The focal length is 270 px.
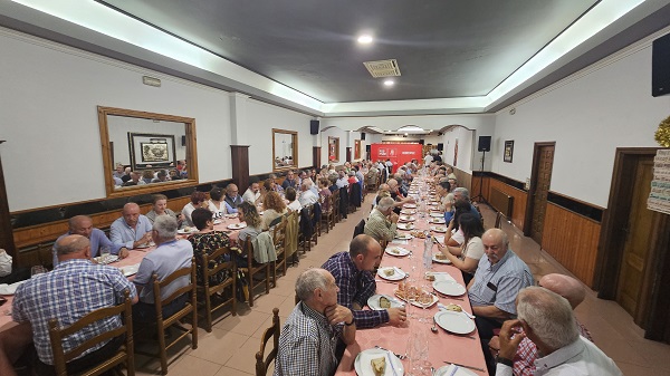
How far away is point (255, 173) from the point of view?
7.11 meters

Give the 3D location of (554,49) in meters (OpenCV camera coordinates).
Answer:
(3.47, -2.19, 4.29)

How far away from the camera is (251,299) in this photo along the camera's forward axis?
337cm

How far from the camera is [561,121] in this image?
4.74 metres

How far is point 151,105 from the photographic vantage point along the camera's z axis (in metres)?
4.47

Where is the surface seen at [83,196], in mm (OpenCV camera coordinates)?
(-3412, 121, 3670)

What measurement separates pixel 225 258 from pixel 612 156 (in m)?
4.93

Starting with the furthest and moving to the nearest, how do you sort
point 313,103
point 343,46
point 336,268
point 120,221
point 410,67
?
1. point 313,103
2. point 410,67
3. point 343,46
4. point 120,221
5. point 336,268

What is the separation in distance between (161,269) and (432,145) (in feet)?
73.7

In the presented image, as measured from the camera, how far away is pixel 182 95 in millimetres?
5023

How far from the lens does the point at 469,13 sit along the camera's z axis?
3211 millimetres

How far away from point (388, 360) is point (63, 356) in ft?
6.20

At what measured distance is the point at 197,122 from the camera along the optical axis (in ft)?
17.6

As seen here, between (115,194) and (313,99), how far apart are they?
644cm

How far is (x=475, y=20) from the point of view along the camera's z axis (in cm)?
338

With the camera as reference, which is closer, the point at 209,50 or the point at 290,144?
the point at 209,50

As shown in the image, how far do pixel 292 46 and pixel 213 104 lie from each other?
239 centimetres

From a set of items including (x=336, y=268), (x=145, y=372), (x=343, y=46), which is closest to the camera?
(x=336, y=268)

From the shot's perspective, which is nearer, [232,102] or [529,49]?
[529,49]

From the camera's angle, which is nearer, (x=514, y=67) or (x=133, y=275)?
(x=133, y=275)

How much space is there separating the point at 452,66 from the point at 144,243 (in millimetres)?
5846

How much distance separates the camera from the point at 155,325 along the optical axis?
2.47 m

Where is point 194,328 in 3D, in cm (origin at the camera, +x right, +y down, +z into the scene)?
(-135, 135, 260)
